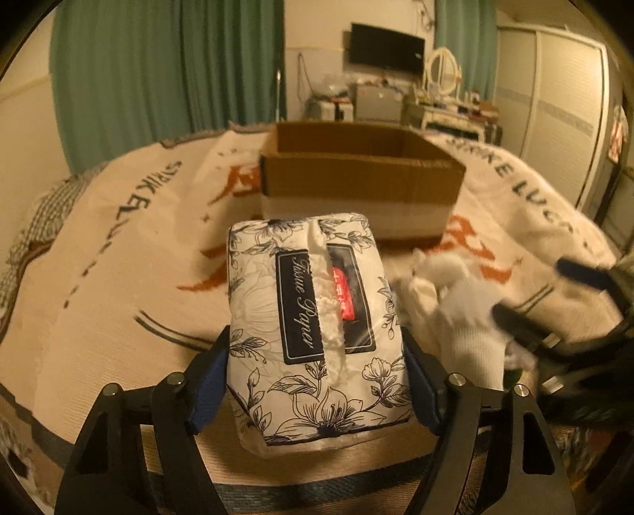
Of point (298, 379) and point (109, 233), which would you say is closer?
point (298, 379)

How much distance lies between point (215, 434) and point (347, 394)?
0.114m

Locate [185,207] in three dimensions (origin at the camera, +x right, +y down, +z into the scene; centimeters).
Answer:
(-20.6, -9.4, 34.5)

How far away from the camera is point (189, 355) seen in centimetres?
16.0

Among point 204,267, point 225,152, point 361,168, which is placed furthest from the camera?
point 225,152

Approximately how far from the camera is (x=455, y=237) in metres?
0.284

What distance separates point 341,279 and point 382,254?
17.1 centimetres

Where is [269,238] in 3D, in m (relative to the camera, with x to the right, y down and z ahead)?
(-0.021, -0.013, 0.112)

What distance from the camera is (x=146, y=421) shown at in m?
0.054

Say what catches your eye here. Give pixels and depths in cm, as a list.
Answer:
- soft tissue paper pack [313,317]: 9.0 cm
- open cardboard box [357,174]: 20.2 cm

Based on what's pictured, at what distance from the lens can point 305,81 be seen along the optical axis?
1661mm

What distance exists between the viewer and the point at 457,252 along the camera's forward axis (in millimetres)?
262

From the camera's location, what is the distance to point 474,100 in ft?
5.399

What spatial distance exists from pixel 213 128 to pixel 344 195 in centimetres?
225.2

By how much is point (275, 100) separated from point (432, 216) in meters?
2.145

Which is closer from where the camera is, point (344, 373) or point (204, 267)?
point (344, 373)

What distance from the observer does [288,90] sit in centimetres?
171.8

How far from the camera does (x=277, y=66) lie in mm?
1585
